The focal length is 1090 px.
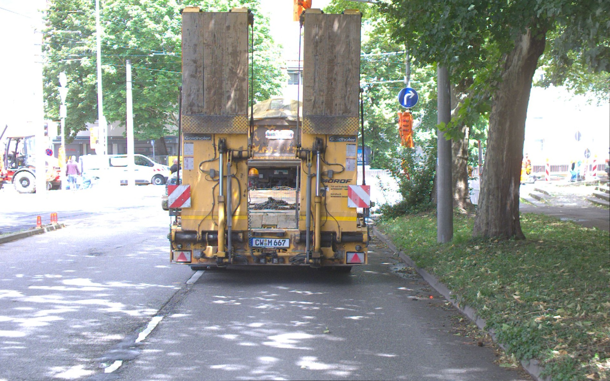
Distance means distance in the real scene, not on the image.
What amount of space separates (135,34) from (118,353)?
65.1 metres

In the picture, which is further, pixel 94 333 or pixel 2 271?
pixel 2 271

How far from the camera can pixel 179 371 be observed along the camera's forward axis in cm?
814

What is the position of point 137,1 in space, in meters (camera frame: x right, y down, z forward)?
(-8.97, -10.01, 59.09)

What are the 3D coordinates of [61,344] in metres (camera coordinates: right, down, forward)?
(-2.04, 1.32, 9.21)

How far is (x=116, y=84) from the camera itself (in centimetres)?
6116

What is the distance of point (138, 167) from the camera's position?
61.4m

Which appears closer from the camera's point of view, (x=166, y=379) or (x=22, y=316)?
(x=166, y=379)

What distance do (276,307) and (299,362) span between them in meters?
3.23

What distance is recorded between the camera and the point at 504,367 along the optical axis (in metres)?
8.40

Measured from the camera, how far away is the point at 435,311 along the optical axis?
38.4 ft

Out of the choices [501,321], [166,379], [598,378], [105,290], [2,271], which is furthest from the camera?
[2,271]

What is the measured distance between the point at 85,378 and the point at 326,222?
19.4 feet

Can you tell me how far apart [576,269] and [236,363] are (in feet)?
18.1

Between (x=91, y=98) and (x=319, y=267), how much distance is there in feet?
179

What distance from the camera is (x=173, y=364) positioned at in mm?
8464

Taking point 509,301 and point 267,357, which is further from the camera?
point 509,301

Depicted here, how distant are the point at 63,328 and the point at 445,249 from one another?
7822mm

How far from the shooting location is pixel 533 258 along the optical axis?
48.5ft

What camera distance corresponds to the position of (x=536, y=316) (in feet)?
31.5

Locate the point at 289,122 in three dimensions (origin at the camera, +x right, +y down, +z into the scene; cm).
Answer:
(-29, -143, 2446)

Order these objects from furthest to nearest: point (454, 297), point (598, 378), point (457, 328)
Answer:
point (454, 297), point (457, 328), point (598, 378)

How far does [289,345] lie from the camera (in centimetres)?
937
